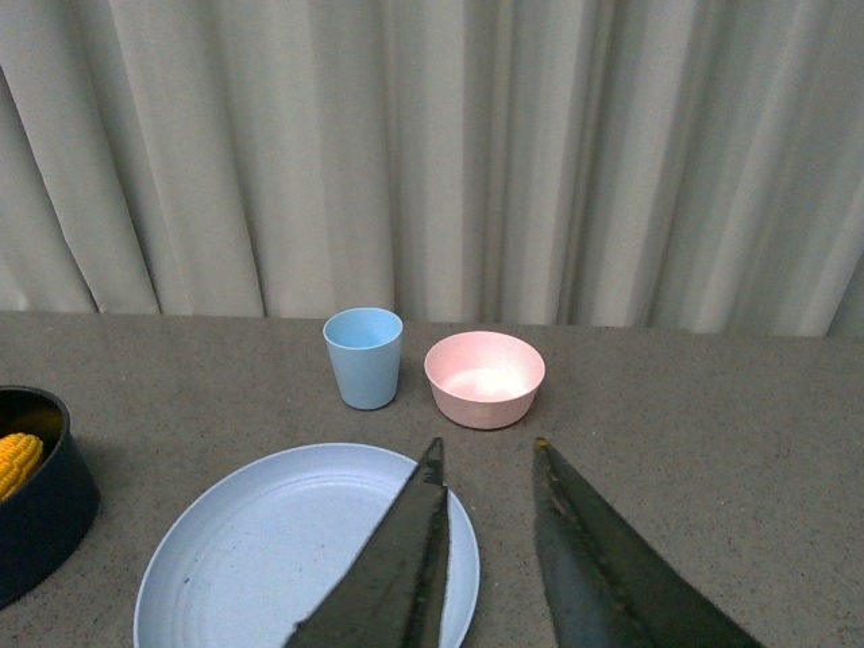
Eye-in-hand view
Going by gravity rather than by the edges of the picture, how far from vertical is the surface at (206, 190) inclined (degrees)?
2°
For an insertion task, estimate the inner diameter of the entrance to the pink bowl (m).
0.115 metres
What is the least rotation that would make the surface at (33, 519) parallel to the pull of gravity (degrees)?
4°
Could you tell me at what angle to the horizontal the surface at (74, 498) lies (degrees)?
88°
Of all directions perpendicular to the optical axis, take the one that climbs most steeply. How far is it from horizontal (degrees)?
60°
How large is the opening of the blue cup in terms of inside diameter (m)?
0.076 metres
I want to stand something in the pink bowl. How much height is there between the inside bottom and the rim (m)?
0.043 metres
